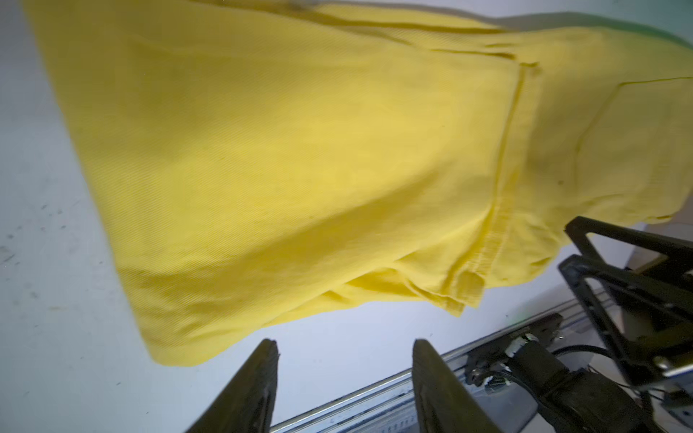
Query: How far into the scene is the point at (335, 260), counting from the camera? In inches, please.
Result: 7.0 inches
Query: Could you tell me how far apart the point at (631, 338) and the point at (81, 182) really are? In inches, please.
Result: 14.1 inches
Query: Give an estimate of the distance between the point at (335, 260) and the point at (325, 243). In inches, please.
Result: 0.6 inches
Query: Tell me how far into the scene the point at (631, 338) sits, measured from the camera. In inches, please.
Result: 6.4 inches
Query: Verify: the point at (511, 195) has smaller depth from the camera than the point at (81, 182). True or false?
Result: false
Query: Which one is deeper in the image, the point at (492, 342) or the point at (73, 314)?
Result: the point at (492, 342)
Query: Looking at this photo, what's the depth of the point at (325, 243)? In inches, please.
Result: 7.1 inches
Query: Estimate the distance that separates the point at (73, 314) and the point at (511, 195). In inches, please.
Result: 14.5 inches
